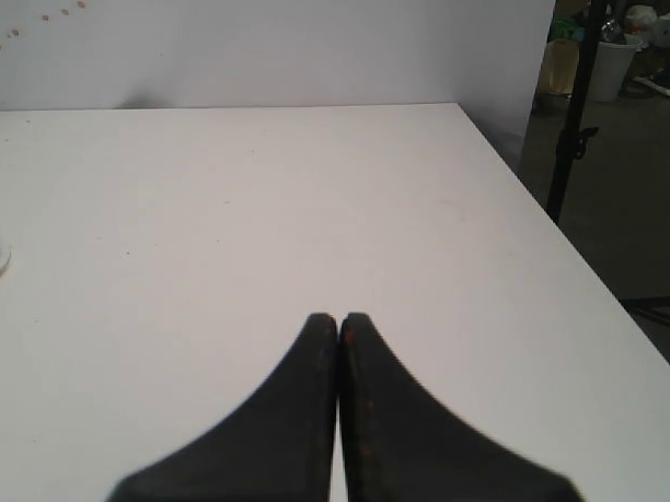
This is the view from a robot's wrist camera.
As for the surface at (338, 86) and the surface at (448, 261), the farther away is the surface at (338, 86).
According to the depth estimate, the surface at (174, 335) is 362 mm from the camera.
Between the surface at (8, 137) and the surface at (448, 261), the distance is 506 mm.
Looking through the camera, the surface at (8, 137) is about 604 mm away.
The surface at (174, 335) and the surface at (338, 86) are 445 mm apart.
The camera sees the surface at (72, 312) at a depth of 377 mm.
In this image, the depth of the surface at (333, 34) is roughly 651 mm.
